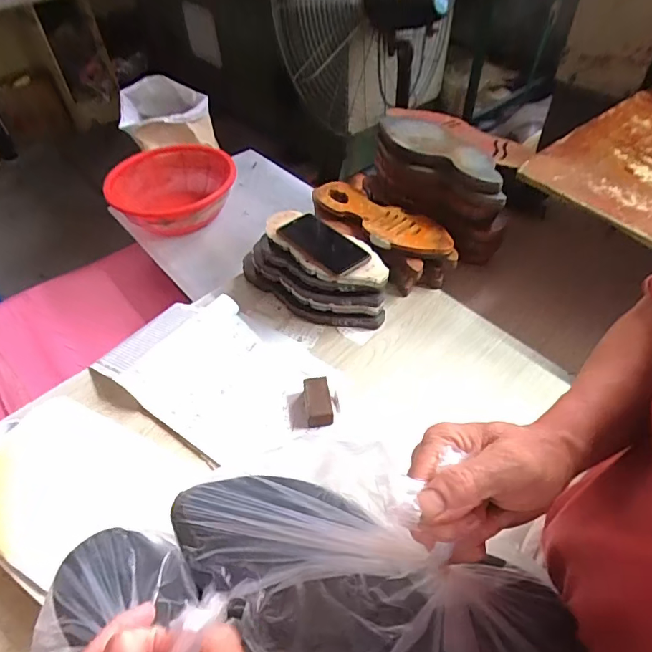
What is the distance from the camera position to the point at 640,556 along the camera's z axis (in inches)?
9.56

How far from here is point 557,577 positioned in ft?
1.10

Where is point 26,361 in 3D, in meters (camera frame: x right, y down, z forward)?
(-0.896, 0.106, 1.419)

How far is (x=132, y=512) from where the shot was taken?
61.7 centimetres

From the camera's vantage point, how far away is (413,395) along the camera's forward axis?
2.414 ft

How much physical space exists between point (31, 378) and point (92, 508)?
96.1 centimetres

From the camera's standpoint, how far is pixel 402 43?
1203 mm

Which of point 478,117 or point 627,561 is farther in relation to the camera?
point 478,117

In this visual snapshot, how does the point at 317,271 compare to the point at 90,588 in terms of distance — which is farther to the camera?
the point at 317,271

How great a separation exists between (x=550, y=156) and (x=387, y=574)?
70.6cm

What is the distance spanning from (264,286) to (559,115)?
70.7 cm

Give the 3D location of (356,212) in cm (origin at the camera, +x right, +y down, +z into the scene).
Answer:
(5.7, -21.4, 89.5)

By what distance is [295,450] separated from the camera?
26.56 inches

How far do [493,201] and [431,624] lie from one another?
645 millimetres

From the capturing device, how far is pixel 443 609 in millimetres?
294

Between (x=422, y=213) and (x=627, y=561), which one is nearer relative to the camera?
(x=627, y=561)

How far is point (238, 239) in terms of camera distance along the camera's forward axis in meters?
1.55

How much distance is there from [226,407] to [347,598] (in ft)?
1.45

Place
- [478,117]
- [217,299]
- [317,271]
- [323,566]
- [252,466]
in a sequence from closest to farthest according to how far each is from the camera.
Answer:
[323,566] → [252,466] → [317,271] → [217,299] → [478,117]

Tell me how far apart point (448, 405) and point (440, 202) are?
1.181 feet

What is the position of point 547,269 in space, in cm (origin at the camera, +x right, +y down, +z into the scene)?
(39.6, -10.1, 85.0)

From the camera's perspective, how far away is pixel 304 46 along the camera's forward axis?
1.23 metres

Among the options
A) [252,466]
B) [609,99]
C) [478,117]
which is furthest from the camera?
[478,117]
